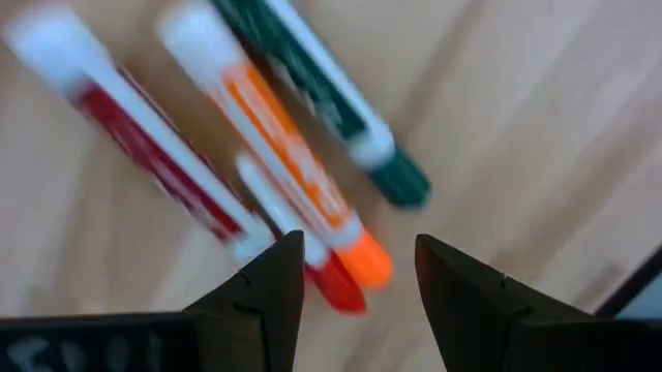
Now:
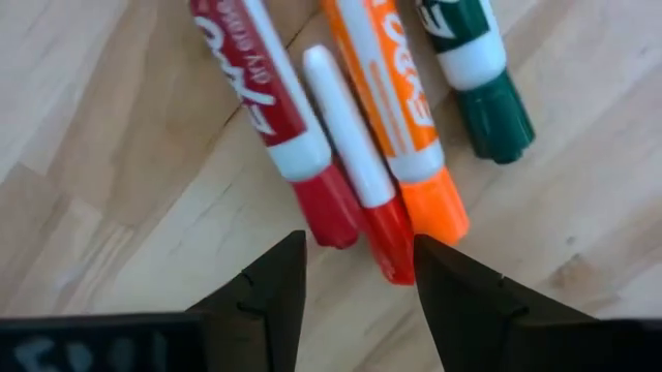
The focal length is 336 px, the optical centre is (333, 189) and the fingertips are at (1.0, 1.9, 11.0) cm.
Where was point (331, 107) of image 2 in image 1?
[266, 204]
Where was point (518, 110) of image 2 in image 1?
[412, 170]
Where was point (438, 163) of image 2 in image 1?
[358, 229]
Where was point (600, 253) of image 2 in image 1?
[517, 246]
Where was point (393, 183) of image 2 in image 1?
[328, 249]
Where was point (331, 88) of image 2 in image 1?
[263, 190]
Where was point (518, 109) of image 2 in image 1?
[412, 169]
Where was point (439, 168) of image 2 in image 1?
[360, 233]
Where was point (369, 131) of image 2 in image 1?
[300, 215]
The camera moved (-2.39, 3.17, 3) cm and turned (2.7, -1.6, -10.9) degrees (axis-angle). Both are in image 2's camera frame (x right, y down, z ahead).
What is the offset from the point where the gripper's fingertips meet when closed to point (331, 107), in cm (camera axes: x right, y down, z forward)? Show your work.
Match in image 1: (266, 204)
Lens distortion: small
Corrected for the turn = (266, 204) rotated by (-2.7, 1.6, 10.9) degrees = (272, 208)
Parallax in y = 208 - 107 = 101 px
Pixels from centre = 208 - 189 = 19 px
Depth = (focal length × move down - pixels from centre × move ahead) / parallax = (336 × 3.17 - 19 × 3) / 101 = (1065.12 - 57) / 101 = 1008.12 / 101 = 10.0 cm
Right of the camera = (x - centre x) × depth / focal length = (331 - 333) × 10.0 / 336 = -0.1 cm
Down from the camera = (y - centre y) × depth / focal length = (107 - 189) × 10.0 / 336 = -2.4 cm
From the fingertips = (right, down, depth) - fingertips = (-0.1, -2.4, 10.0) - (1.0, 1.9, 11.0) = (-1.1, -4.3, -1.0) cm
Is that point where the fingertips would close? no
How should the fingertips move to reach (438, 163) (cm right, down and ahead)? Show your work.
Match in image 1: (358, 229)
Lens distortion: small
Corrected for the turn = (358, 229) rotated by (-2.7, 1.6, 10.9) degrees = (358, 250)
Parallax in y = 250 - 163 = 87 px
Pixels from centre = 250 - 189 = 61 px
Depth = (focal length × move down - pixels from centre × move ahead) / parallax = (336 × 3.17 - 61 × 3) / 87 = (1065.12 - 183) / 87 = 882.12 / 87 = 10.1 cm
Right of the camera = (x - centre x) × depth / focal length = (438 - 333) × 10.1 / 336 = 3.2 cm
Down from the camera = (y - centre y) × depth / focal length = (163 - 189) × 10.1 / 336 = -0.8 cm
From the fingertips = (right, down, depth) - fingertips = (3.2, -0.8, 10.1) - (1.0, 1.9, 11.0) = (2.2, -2.7, -0.9) cm
Is that point where the fingertips would close? no
